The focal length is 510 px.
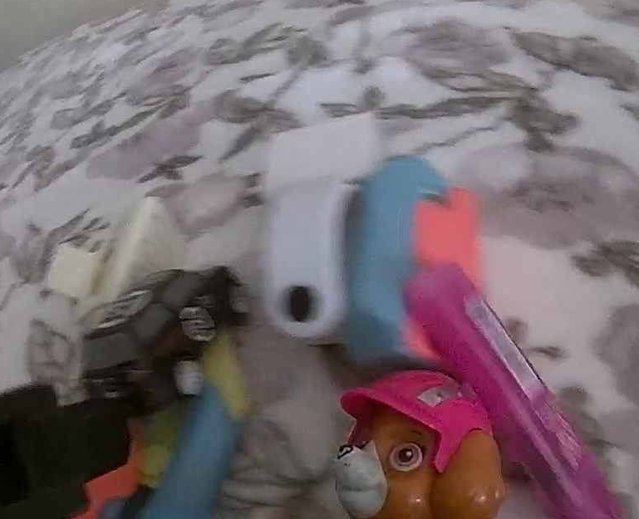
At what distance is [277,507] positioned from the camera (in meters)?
0.135

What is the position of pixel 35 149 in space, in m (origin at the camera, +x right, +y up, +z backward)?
(-0.229, 0.104, -0.369)

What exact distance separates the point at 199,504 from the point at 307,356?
58 mm

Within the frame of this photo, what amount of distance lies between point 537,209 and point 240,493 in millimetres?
139

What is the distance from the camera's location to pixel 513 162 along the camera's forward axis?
0.625 feet

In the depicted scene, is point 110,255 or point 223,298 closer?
point 223,298

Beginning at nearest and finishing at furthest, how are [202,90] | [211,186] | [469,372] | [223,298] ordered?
[469,372] < [223,298] < [211,186] < [202,90]

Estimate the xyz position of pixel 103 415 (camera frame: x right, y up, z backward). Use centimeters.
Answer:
(-5.5, -3.6, -11.5)

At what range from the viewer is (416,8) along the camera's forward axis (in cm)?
29.8

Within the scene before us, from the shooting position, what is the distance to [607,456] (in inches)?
4.51

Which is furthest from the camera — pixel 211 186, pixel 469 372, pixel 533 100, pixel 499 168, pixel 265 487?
pixel 211 186

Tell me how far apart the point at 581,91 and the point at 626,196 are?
7.0 centimetres

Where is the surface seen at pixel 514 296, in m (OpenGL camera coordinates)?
(0.061, -0.010, -0.154)

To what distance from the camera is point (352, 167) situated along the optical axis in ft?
0.572

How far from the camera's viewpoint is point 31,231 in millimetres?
278

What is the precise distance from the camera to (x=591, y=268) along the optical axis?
0.152 m

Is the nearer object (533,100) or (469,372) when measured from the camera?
(469,372)

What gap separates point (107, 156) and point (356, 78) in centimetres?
14.0

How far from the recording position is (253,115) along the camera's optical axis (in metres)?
0.261

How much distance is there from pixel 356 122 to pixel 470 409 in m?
0.125

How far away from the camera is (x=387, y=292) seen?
12.6 centimetres

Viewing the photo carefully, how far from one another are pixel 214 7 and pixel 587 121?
35.0cm

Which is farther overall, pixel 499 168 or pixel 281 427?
pixel 499 168
